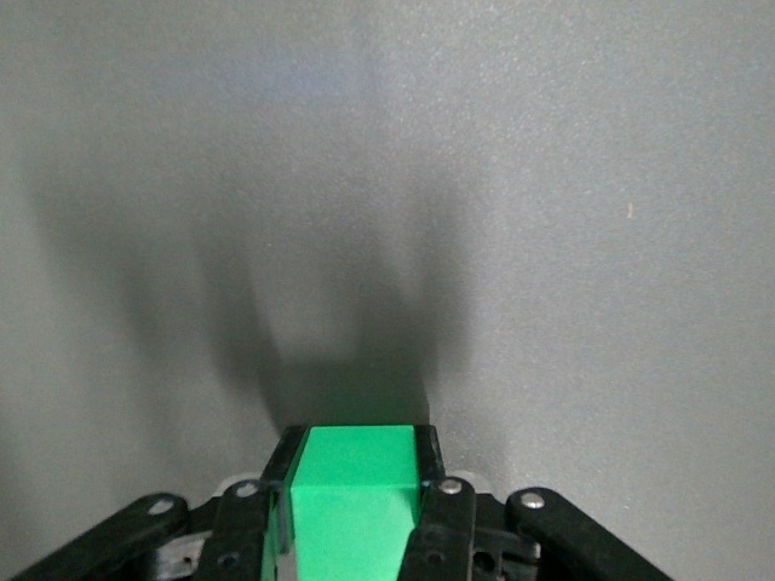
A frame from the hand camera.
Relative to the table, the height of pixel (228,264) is 0.0in.
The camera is 5.8in above the table.
